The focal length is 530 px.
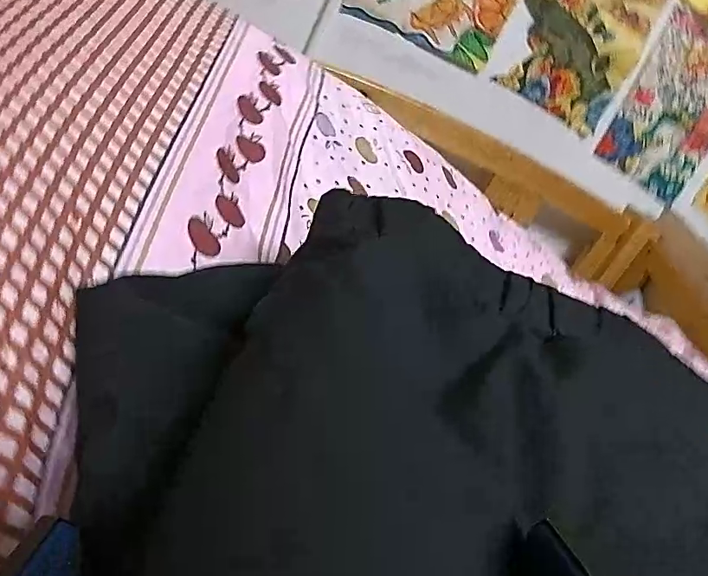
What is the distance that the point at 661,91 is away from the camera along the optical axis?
33.29 inches

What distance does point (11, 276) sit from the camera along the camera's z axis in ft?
0.469

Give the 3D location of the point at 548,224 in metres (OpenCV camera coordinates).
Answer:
(0.373, -0.129, 0.977)

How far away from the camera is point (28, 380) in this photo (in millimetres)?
133

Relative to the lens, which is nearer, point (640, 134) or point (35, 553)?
point (35, 553)

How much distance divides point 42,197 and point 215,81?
5.51 inches

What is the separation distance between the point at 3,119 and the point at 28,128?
1.1 cm

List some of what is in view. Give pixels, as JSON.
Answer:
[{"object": "gathered band", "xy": [529, 294]}]

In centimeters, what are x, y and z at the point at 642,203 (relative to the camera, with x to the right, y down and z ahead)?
(60.2, -19.2, 99.0)

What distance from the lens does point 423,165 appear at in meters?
0.393

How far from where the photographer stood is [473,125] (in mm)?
881

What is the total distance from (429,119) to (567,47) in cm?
29.2

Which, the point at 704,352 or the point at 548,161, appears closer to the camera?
the point at 704,352

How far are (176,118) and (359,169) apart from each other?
131 mm

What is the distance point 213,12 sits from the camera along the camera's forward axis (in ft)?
0.993

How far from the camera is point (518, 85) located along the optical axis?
0.843m

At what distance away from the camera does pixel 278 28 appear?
0.763 m
